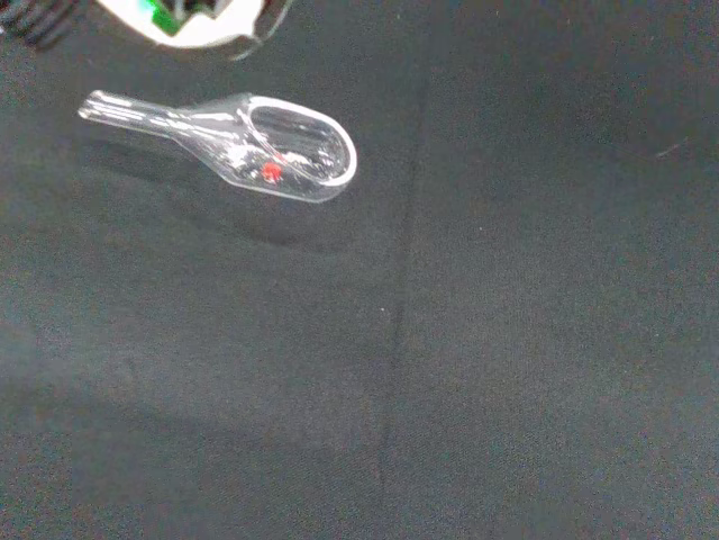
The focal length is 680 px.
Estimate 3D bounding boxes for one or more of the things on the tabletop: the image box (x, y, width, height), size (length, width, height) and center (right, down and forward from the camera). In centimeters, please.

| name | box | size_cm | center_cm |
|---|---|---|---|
| clear glass scoop | [79, 91, 278, 111] | [11.1, 3.5, 1.7] | [-5.7, -5.5, 28.1] |

